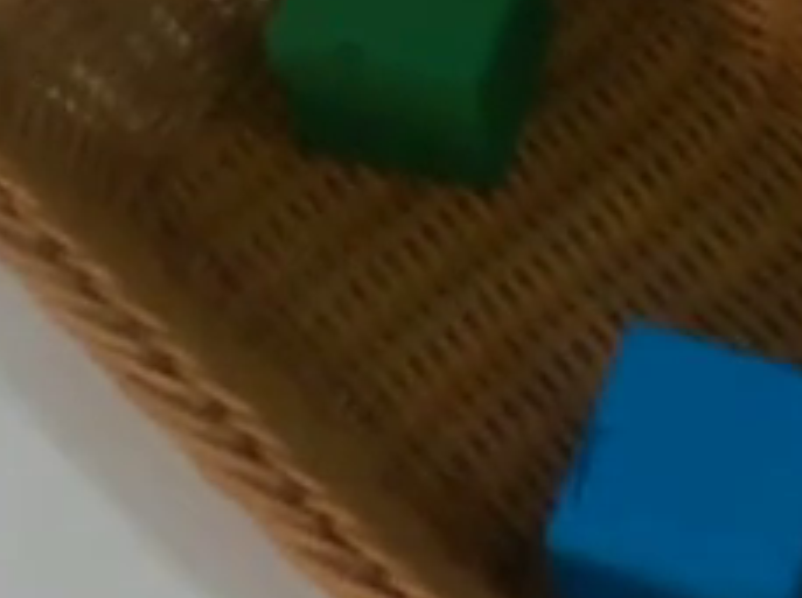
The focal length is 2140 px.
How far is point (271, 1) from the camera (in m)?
0.521
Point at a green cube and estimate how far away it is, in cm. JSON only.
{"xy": [411, 22], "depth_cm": 46.8}
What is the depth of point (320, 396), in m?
0.478
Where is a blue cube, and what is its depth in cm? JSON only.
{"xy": [698, 501], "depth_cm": 41.0}
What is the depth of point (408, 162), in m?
0.500
